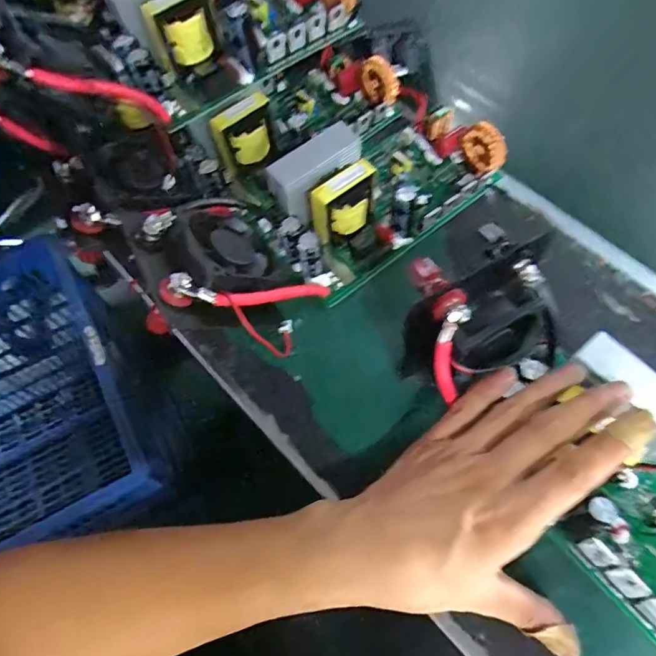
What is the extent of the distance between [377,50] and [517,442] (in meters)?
0.361

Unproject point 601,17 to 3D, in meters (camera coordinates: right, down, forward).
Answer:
(0.405, -0.457, 0.696)

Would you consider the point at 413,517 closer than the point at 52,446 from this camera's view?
Yes

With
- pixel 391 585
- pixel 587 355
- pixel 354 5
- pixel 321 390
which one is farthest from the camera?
pixel 354 5

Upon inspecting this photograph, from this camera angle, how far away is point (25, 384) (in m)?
1.051

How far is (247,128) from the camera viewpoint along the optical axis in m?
0.371

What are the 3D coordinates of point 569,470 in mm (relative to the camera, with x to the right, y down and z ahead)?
(114, 68, 212)

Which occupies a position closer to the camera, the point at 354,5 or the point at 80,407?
the point at 354,5

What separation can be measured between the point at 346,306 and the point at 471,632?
0.218 meters

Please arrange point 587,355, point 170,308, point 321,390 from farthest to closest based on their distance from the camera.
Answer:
point 321,390, point 170,308, point 587,355

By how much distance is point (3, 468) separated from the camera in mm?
1037

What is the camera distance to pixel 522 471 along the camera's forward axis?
22.6 centimetres

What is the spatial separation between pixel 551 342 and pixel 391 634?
30.3 centimetres

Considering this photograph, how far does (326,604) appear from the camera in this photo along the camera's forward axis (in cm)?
23.1

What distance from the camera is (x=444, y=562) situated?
8.51 inches

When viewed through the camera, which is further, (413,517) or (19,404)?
(19,404)

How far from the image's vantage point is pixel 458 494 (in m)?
0.227

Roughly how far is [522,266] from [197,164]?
25.3 cm

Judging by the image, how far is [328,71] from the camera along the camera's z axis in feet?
1.401

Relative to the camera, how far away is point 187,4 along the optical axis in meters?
0.347

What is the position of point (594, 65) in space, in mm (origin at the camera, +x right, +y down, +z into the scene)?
(427, -419, 751)

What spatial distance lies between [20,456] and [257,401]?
1.004m

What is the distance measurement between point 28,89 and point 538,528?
39.7 centimetres
